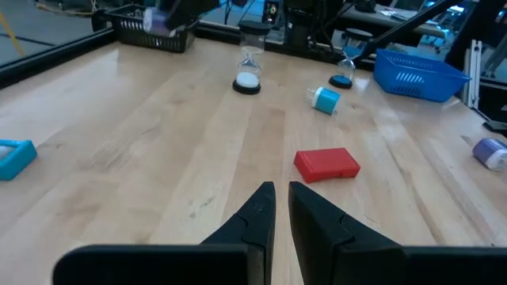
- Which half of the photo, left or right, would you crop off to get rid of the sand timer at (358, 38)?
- Right
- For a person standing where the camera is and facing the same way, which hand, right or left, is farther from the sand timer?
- Left
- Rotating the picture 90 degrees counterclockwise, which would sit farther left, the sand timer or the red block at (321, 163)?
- The sand timer
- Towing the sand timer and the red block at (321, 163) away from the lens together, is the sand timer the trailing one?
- No
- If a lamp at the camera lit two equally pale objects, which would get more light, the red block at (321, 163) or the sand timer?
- The red block
